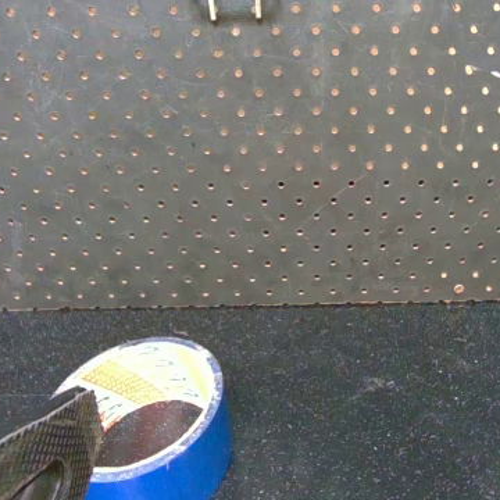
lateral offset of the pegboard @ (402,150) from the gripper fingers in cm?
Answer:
right 6.2 cm
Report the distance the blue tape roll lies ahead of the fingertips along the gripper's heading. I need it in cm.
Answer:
6.5 cm
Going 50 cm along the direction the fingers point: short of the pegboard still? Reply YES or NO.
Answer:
NO
